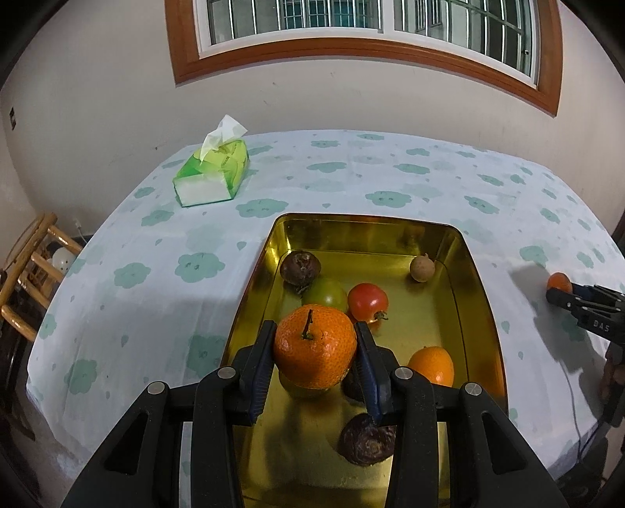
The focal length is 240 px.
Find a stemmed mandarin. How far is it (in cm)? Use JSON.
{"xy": [314, 347], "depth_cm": 8.9}
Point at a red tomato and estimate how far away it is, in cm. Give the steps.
Pixel: (368, 302)
Opposite edges: (348, 302), (388, 302)
Span in the image = 388 - 348 = 40 px
Real span ~ 3.2 cm
Depth = focal length * real span / span in the image = 240 * 3.2 / 40 = 19.2 cm
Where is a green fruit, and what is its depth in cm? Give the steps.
Pixel: (326, 293)
Opposite edges: (306, 289), (347, 297)
Span in the image = sqrt((347 - 306)**2 + (297 - 289)**2) = 42 px
Real span ~ 3.2 cm
Depth = focal length * real span / span in the image = 240 * 3.2 / 42 = 18.3 cm
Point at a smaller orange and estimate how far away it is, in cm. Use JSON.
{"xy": [431, 365], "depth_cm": 13.3}
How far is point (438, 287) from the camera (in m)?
0.212
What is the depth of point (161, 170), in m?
0.470
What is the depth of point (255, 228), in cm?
28.6
